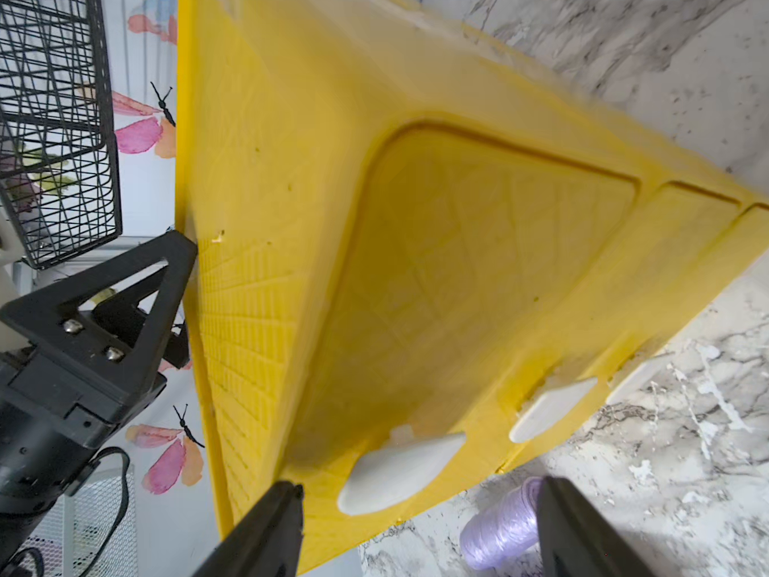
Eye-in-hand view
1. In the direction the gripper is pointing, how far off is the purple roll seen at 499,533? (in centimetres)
Approximately 12.3 centimetres.
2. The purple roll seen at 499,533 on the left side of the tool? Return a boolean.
False
